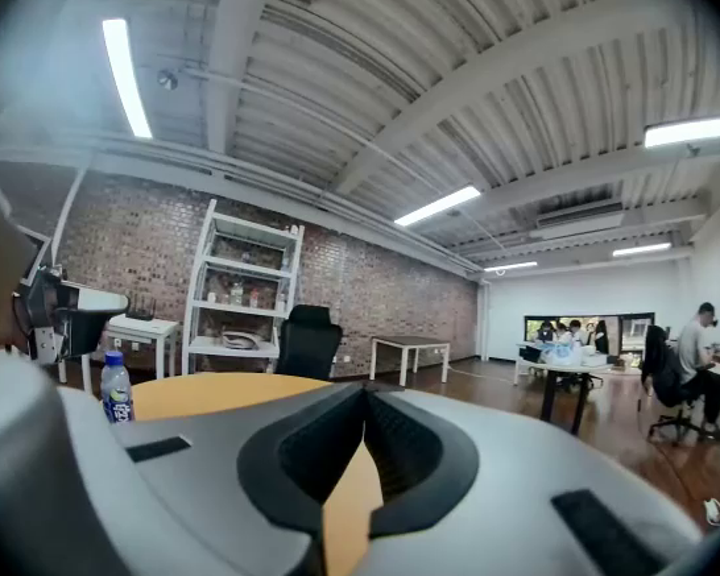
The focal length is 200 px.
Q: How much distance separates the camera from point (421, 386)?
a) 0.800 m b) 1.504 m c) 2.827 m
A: c
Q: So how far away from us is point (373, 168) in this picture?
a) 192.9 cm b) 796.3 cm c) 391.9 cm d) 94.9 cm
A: a
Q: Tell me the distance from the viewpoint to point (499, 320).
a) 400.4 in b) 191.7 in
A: b
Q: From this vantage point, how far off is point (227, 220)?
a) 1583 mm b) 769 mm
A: a
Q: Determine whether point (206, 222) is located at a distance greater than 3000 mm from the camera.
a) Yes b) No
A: b
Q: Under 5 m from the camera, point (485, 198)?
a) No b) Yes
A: b
